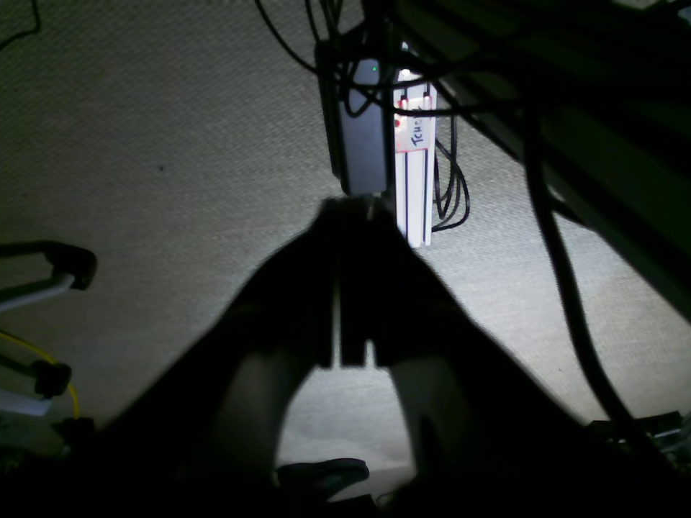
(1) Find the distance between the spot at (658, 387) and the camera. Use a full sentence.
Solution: From the viewpoint of this photo, the spot at (658, 387) is 48.9 in away.
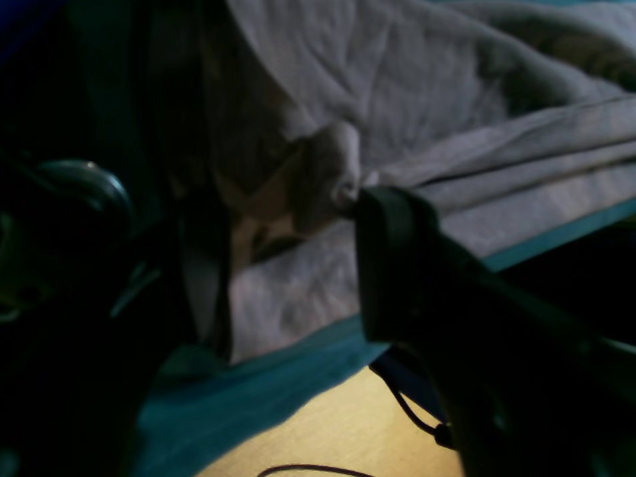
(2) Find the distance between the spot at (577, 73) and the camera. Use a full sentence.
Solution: From the viewpoint of this photo, the spot at (577, 73) is 9.2 in away.
